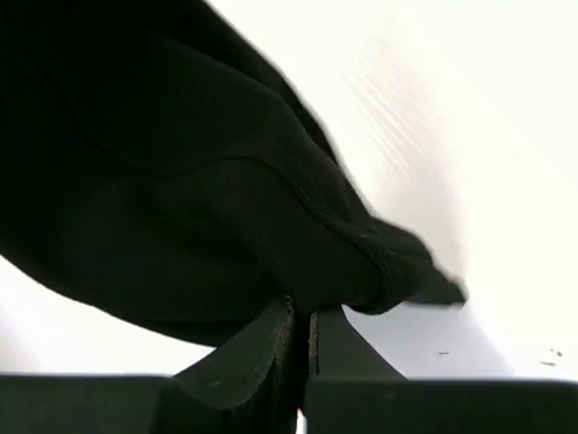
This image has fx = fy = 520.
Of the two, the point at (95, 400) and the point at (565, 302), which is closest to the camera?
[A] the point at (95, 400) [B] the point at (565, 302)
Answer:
[A] the point at (95, 400)
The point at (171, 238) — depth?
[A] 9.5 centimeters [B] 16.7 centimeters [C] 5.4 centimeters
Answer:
[B] 16.7 centimeters
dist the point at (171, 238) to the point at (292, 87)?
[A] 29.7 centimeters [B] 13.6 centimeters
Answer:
[A] 29.7 centimeters
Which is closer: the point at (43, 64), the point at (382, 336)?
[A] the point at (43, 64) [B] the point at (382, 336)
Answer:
[A] the point at (43, 64)
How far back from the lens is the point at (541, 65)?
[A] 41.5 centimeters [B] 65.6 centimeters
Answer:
[A] 41.5 centimeters
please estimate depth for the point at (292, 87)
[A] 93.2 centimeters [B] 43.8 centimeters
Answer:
[B] 43.8 centimeters
